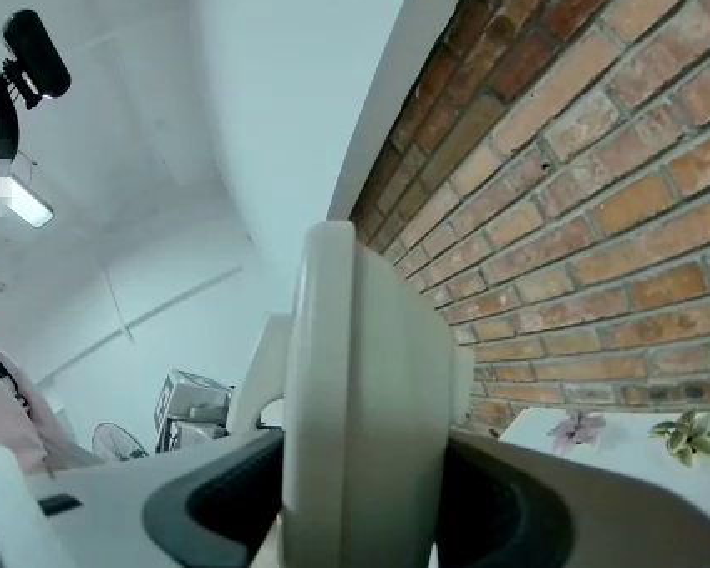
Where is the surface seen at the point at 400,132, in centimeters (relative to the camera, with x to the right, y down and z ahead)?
(9.7, -32.7, 50.3)

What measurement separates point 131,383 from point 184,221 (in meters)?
1.596

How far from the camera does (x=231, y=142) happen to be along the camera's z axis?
1261 mm

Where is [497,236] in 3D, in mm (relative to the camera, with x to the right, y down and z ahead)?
(257, -90, 424)

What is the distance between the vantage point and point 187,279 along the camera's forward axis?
2.041 m

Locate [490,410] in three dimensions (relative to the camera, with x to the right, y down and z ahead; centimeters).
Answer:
(39.2, 35.6, 62.2)

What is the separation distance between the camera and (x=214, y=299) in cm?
204.1

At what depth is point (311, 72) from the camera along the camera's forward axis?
0.415 meters

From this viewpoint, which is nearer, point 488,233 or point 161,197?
point 488,233

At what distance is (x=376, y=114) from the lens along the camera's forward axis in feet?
1.311

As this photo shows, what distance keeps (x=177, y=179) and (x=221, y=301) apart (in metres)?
1.271

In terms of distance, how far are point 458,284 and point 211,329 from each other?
206.2cm

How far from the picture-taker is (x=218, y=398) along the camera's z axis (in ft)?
0.710

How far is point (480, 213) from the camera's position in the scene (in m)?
0.435

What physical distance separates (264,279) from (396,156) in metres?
1.871

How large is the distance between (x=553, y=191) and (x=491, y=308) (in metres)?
0.270

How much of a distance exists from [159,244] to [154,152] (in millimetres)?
859

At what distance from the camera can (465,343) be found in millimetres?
617

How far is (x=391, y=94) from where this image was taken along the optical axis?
0.369 meters

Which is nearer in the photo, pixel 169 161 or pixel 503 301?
pixel 503 301

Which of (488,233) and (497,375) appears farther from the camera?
(497,375)

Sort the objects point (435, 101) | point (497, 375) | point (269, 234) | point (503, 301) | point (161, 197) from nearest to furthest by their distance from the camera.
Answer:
point (435, 101) < point (503, 301) < point (497, 375) < point (269, 234) < point (161, 197)

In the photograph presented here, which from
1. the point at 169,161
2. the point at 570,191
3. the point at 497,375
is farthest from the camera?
the point at 169,161
